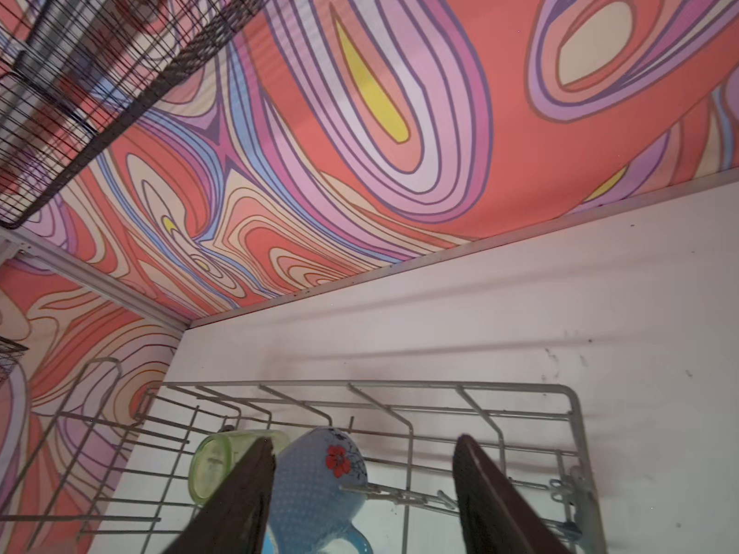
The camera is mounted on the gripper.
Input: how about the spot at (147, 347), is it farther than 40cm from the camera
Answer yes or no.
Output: yes
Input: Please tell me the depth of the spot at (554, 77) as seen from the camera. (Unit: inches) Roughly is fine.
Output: 13in
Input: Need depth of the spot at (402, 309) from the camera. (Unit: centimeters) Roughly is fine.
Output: 47cm
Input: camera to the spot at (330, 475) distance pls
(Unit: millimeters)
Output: 256mm
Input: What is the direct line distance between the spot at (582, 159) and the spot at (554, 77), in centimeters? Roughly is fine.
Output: 11cm
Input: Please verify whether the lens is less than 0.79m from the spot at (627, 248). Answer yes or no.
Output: yes
